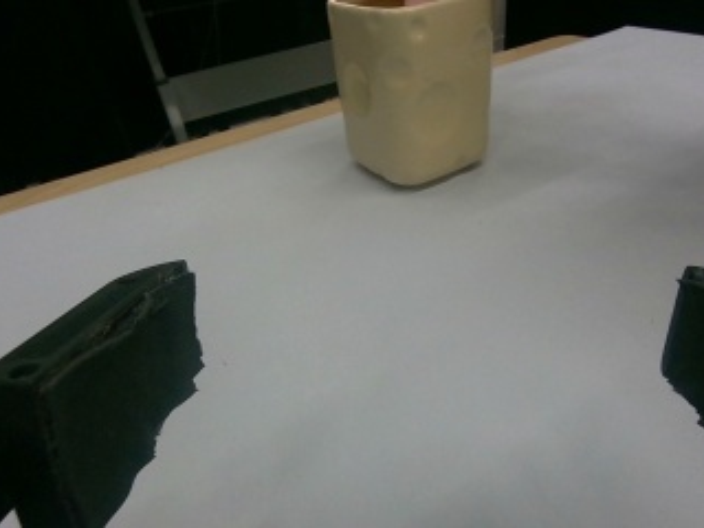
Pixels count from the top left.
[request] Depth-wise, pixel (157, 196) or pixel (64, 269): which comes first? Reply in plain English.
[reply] Pixel (64, 269).
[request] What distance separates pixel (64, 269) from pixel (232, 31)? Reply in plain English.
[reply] Around 155.0 centimeters.
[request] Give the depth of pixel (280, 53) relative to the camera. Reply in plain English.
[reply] It's 168.5 centimeters away.
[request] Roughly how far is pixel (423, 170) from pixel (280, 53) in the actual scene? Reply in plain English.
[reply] It's about 156.1 centimeters.
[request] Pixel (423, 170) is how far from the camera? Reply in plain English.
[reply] 30.7 centimeters, roughly.
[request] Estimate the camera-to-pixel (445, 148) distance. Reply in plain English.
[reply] 30.7 centimeters.
